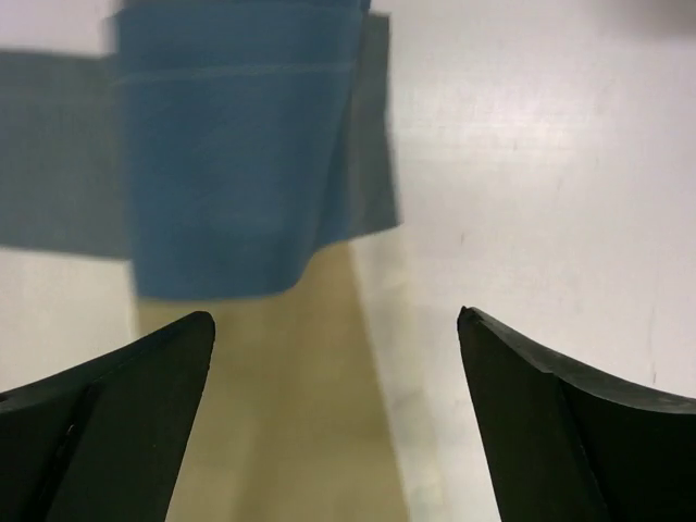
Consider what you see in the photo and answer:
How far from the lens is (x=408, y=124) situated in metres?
0.214

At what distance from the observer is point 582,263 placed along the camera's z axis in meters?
0.216

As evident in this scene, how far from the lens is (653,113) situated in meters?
0.203

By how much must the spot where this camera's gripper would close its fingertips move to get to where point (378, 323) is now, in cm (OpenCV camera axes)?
(2.0, 1.2, 7.9)

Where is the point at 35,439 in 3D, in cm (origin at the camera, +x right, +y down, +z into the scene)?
(-4.9, 2.7, 6.6)

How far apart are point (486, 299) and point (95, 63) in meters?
0.237

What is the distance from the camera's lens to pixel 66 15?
21.7cm

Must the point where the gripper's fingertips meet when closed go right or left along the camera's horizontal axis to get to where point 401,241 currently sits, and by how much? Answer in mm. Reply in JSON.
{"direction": "right", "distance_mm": 32}

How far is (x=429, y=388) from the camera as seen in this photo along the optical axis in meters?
0.232

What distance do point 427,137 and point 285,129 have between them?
7.1 centimetres

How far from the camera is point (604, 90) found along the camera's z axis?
20.4 centimetres

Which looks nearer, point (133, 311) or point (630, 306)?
point (630, 306)

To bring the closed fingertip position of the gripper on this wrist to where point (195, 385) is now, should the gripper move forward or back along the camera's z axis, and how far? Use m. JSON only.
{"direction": "back", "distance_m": 0.018}

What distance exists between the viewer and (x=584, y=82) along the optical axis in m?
0.204

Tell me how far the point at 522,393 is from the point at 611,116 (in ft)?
0.566

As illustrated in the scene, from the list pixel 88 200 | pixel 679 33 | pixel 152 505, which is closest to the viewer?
pixel 152 505

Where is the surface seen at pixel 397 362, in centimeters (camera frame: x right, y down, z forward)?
(2.5, 5.3, 23.1)

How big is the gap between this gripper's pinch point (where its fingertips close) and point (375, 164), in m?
0.099

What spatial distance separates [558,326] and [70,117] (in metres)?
0.279

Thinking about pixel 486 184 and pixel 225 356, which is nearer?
pixel 486 184

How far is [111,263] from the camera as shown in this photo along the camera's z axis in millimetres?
233

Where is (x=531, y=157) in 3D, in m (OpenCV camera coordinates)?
(0.089, -0.053, 0.211)

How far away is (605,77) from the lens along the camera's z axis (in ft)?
0.665

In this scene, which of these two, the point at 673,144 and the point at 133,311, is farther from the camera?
the point at 133,311

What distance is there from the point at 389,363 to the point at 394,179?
0.318 ft

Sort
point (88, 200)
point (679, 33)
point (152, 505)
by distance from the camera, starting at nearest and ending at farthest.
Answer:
point (152, 505) → point (679, 33) → point (88, 200)

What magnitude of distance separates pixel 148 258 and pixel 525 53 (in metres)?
0.218
